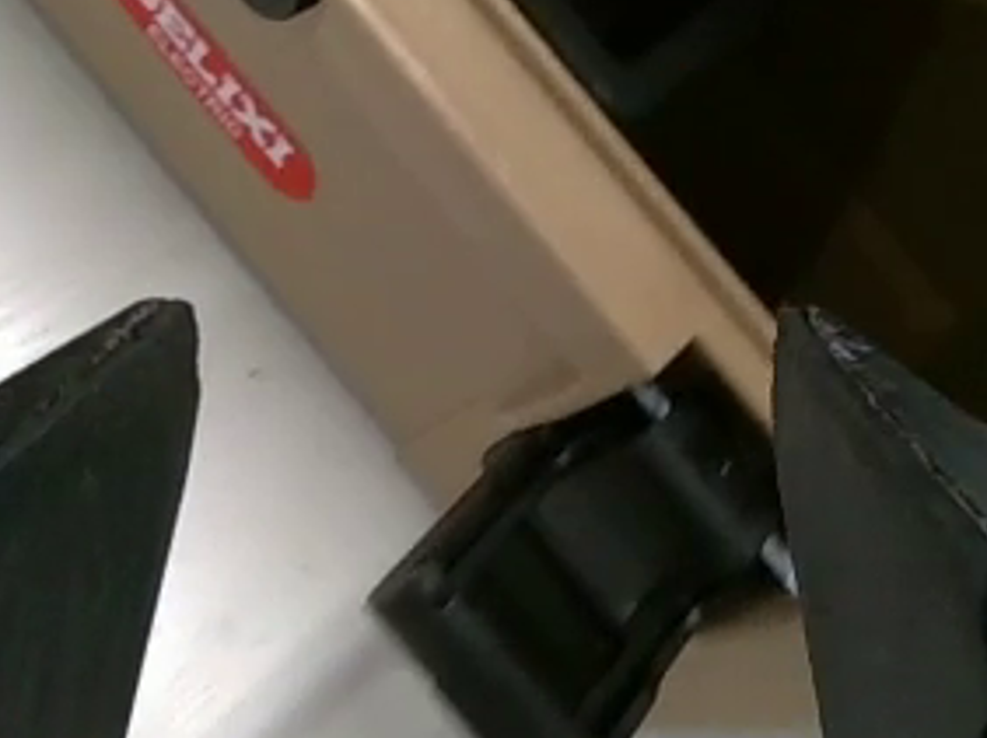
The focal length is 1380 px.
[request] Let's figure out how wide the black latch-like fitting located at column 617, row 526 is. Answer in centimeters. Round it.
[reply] 5 centimeters
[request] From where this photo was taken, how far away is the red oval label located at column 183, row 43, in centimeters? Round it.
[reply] 30 centimeters
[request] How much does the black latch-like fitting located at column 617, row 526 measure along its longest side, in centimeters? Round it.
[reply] 7 centimeters
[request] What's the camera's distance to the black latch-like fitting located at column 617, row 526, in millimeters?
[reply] 235 millimeters
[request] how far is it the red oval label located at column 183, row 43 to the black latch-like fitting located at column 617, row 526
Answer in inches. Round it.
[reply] 6 inches
